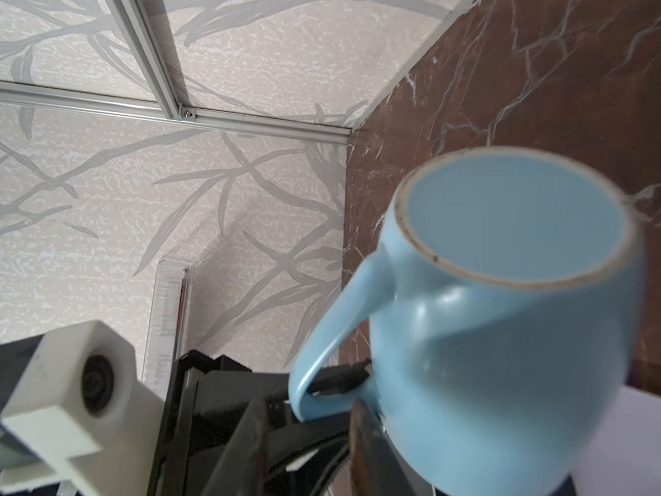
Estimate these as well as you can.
If a marble started at the light blue mug located at [498, 286] and rolled straight toward the left edge of the photo, would it cross the photo's centre line?
(A) yes
(B) no
(A) yes
Which would survive longer if the image were gradually cropped from the right: the light blue mug located at [498, 286] or the teal handle located at [366, 294]?
(A) the light blue mug
(B) the teal handle
(B) the teal handle
